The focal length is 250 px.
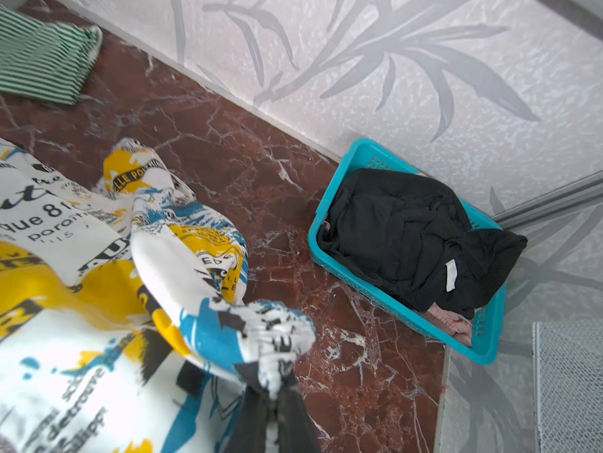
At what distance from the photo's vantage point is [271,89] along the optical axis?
566 millimetres

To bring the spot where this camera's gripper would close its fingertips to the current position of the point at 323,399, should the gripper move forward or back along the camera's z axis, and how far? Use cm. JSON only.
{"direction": "forward", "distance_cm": 33.8}

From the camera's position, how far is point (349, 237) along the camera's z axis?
419mm

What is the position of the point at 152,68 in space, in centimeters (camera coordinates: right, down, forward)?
(-33.7, -33.4, 53.5)

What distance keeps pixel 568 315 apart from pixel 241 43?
2.377ft

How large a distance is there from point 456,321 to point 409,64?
0.416 m

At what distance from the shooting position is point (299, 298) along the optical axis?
474mm

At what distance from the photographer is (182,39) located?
536 millimetres

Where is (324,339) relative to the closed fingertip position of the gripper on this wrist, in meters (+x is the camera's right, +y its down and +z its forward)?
(0.051, 0.139, 0.373)

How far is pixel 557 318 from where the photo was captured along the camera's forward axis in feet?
1.543

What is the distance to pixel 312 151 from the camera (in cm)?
60.4

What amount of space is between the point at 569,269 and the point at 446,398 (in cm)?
29.4

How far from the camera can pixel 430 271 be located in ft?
1.518

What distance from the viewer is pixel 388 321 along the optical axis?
522 mm

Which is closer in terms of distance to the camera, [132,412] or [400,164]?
[132,412]

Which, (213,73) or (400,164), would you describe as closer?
(400,164)

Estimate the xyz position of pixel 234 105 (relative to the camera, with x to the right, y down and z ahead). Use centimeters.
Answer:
(-15.9, -26.1, 57.5)

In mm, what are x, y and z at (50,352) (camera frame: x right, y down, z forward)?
(-77, 36, 68)

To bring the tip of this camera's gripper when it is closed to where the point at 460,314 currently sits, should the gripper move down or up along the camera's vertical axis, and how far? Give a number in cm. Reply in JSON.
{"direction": "down", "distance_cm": 8.8}

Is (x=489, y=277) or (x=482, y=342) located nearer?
(x=482, y=342)

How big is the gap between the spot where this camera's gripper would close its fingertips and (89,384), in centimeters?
5.7

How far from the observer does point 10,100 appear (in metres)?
0.408

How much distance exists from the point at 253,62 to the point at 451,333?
2.019 feet

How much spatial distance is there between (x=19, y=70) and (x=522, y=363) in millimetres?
1014

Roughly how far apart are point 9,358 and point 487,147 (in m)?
0.650
